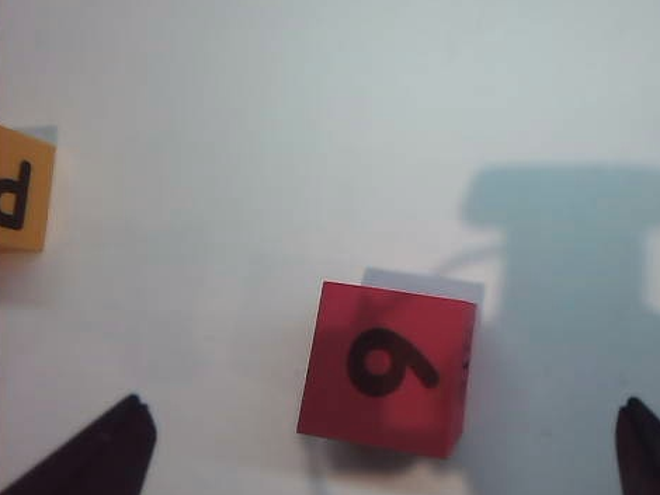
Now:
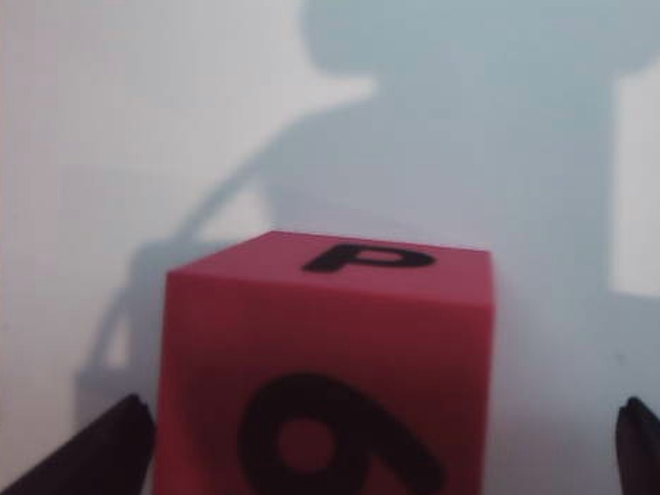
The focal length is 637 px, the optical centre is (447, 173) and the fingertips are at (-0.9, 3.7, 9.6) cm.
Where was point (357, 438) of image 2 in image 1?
[401, 359]
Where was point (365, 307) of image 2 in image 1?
[408, 299]
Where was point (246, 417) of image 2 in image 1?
[352, 347]
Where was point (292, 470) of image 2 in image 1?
[370, 373]
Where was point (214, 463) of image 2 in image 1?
[335, 369]
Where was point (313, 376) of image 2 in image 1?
[384, 330]
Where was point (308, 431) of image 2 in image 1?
[379, 355]
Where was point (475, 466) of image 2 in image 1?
[453, 374]
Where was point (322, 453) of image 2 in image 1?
[385, 366]
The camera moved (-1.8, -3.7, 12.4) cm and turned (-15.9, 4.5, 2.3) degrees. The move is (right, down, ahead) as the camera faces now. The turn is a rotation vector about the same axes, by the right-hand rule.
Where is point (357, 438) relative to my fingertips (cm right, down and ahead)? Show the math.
In image 1: (401, 359)
Lens distortion: small
Without the rotation = (401, 359) rotated by (15.9, -4.5, -2.3) degrees = (357, 181)
Shift in y = 181 - 438 = -257 px
Pixels from centre = 181 - 173 = 8 px
Depth = (focal length * move down - pixels from centre * move ahead) / shift = (637 * (-3.7) - 8 * 12.4) / (-257) = (-2356.9 - 99.2) / (-257) = -2456.1 / (-257) = 9.6 cm
Right of the camera = (x - centre x) * depth / focal length = (357 - 447) * 9.6 / 637 = -1.4 cm
Down from the camera = (y - centre y) * depth / focal length = (438 - 173) * 9.6 / 637 = 4.0 cm
Offset = (right, down, depth) - fingertips = (-1.4, 4.0, 9.6) - (-0.9, 3.7, 9.6) = (-0.5, 0.3, 0.0) cm
Between the fingers? yes
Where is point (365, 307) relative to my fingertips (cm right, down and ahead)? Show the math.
In image 1: (408, 299)
Lens distortion: small
Without the rotation = (408, 299) rotated by (15.9, -4.5, -2.3) degrees = (360, 123)
Shift in y = 123 - 307 = -184 px
Pixels from centre = 123 - 173 = -50 px
Depth = (focal length * move down - pixels from centre * move ahead) / shift = (637 * (-3.7) - (-50) * 12.4) / (-184) = (-2356.9 - (-620)) / (-184) = -1736.9 / (-184) = 9.4 cm
Right of the camera = (x - centre x) * depth / focal length = (365 - 447) * 9.4 / 637 = -1.2 cm
Down from the camera = (y - centre y) * depth / focal length = (307 - 173) * 9.4 / 637 = 2.0 cm
Offset = (right, down, depth) - fingertips = (-1.2, 2.0, 9.4) - (-0.9, 3.7, 9.6) = (-0.3, -1.7, -0.2) cm
Between the fingers? maybe
